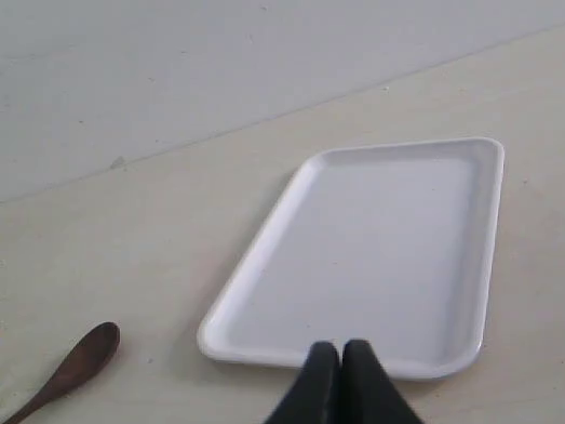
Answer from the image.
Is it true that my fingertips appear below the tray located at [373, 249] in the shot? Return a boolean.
true

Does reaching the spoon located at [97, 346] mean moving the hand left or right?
left

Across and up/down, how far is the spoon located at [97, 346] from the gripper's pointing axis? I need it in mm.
left: 176 mm, down: 140 mm

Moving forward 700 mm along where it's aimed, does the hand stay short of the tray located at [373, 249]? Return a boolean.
false

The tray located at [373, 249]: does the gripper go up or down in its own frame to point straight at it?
down

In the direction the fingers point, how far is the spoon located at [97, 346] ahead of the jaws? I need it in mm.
around 240 mm

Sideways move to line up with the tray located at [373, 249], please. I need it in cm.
right: 2.7 cm

